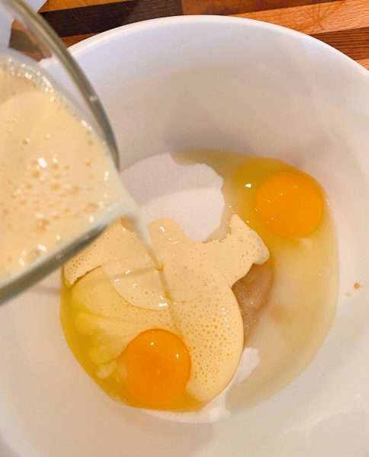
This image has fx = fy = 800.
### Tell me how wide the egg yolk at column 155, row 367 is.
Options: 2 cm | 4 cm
4 cm

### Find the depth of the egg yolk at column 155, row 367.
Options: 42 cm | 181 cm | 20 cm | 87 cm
42 cm

